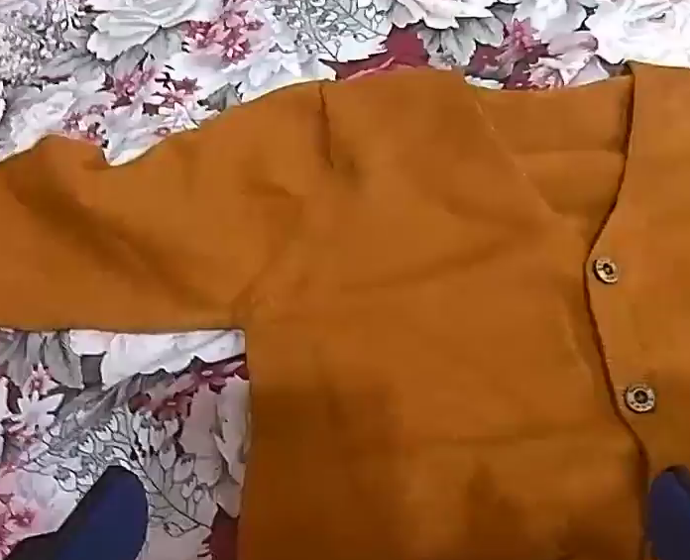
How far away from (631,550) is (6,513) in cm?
26.1

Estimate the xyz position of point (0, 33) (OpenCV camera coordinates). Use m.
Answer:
(-0.257, -0.182, 0.372)

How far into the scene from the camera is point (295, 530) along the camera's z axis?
0.219 metres

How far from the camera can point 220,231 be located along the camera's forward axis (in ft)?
0.944

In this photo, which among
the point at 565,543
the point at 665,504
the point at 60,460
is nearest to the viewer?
the point at 665,504

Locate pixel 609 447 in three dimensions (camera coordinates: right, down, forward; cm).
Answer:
(10.4, 6.6, 21.9)

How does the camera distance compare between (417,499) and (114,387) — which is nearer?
(417,499)

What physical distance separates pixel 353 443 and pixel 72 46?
0.326 m

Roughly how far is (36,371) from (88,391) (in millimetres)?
34

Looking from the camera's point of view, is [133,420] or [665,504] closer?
[665,504]

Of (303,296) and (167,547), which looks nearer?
(167,547)

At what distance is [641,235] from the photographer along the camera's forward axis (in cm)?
26.6

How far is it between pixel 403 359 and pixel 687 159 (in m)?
0.185

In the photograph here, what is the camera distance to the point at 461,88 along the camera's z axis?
0.315 m

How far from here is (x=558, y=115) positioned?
11.90 inches

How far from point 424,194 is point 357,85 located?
0.081 meters

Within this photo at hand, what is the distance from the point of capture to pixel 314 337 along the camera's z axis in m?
0.262

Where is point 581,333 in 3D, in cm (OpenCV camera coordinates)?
(10.2, 2.3, 24.9)

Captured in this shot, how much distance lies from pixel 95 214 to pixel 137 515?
0.681ft

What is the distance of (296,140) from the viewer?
311 millimetres

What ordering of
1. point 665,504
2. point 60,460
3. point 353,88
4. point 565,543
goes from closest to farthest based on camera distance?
point 665,504 < point 565,543 < point 60,460 < point 353,88

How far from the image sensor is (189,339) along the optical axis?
27.4 cm

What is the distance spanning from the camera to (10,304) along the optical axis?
0.935ft
